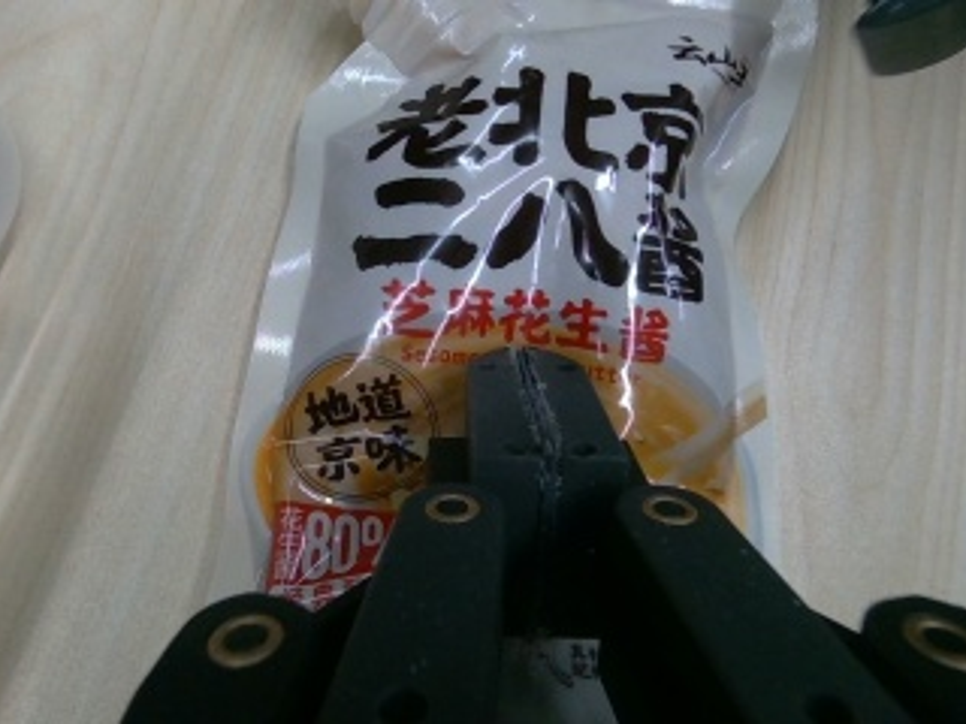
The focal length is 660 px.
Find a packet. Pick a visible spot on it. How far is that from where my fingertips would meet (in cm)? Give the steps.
Where the fingertips would meet: at (517, 405), depth ~ 11.4 cm
Packet: at (526, 182), depth ~ 10.4 cm
Forward = object depth - fingertip depth = 10.4 - 11.4 = -1.0 cm
Right of the fingertips ~ 0.1 cm
Down from the fingertips ~ -3.6 cm
Straight-line distance = sqrt(forward**2 + right**2 + down**2) = sqrt((-1.0)**2 + 0.1**2 + (-3.6)**2) = 3.7 cm
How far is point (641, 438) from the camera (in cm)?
9.1
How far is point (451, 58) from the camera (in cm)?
11.5
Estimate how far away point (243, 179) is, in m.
0.124
